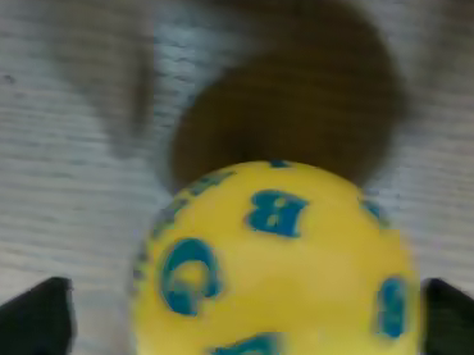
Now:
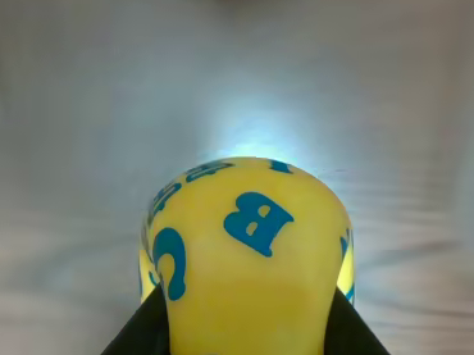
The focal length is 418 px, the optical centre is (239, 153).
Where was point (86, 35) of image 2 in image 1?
out of view
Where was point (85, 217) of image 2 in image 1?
[100, 259]
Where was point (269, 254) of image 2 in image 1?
moved
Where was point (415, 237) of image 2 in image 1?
out of view
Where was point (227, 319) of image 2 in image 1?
moved
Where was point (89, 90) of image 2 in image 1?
[130, 65]
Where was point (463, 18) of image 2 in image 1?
out of view
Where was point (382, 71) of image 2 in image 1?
out of view
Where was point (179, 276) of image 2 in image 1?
on the gripper
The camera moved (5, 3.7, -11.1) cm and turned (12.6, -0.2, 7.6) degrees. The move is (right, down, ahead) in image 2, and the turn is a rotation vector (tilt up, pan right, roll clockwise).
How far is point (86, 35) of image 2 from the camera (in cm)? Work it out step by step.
Match in image 1: out of view, so can't triangulate
Depth by eye ≈ 19.9 cm
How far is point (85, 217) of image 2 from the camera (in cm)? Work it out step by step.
Match in image 1: (100, 259)
Lens distortion: small
Without the rotation = (100, 259) rotated by (-12.6, 0.2, -7.6) degrees = (112, 384)
Parallax in y = 384 − 217 = 167 px
Pixels from centre = 384 − 153 = 231 px
Depth = (focal length × move down − pixels from centre × move ahead) ÷ parallax = (418 × 3.7 − 231 × (-11.1)) ÷ 167 = (1546.6 − (-2564.1)) ÷ 167 = 4110.7 ÷ 167 = 24.6 cm
